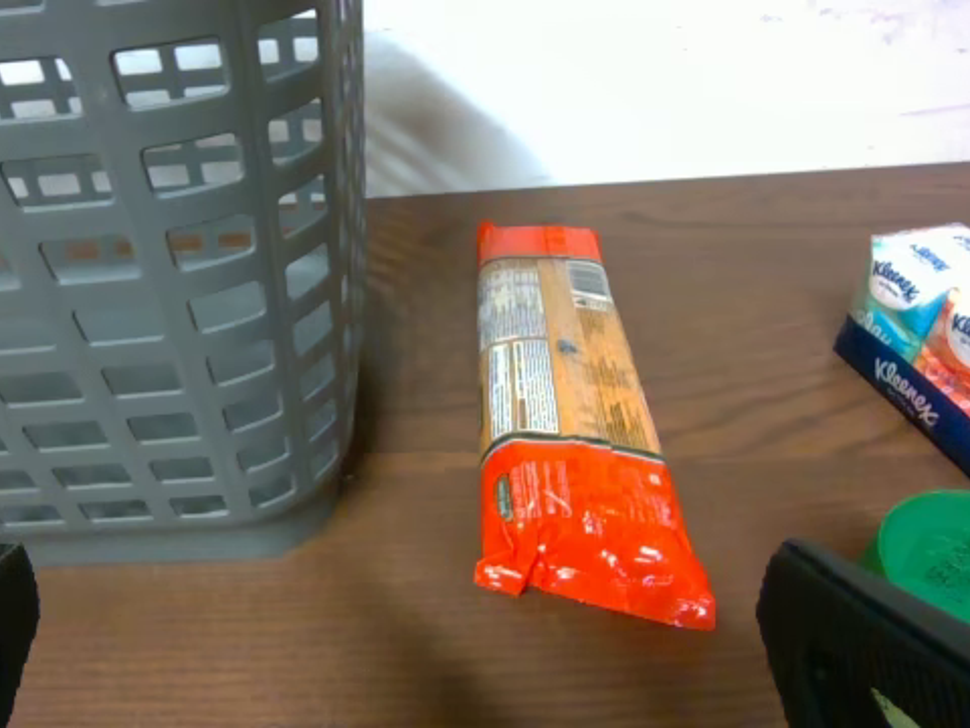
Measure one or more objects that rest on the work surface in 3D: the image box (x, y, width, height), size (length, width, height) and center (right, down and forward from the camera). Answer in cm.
1. orange snack package: [475, 222, 240, 407], [29.1, 8.5, 3.8], [4.0, 0.4, 36.8] cm

